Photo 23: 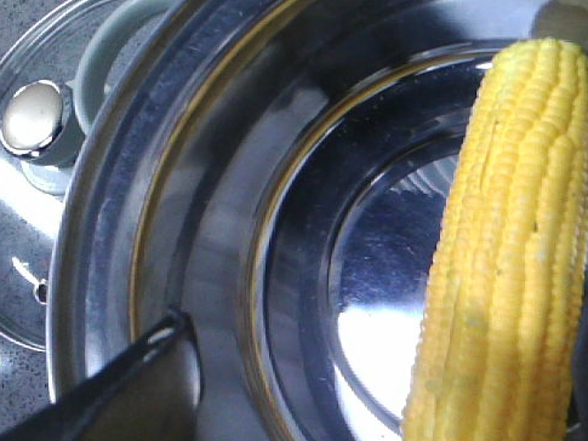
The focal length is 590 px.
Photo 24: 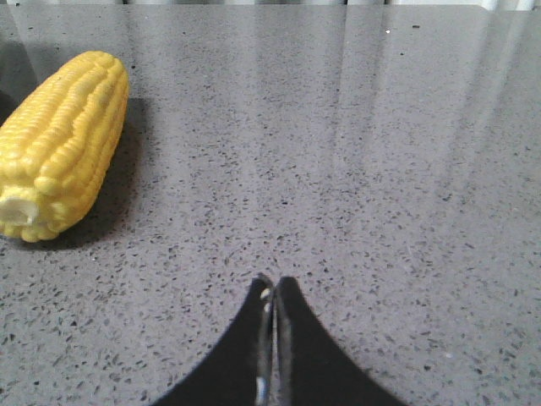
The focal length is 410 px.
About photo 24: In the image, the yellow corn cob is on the left.
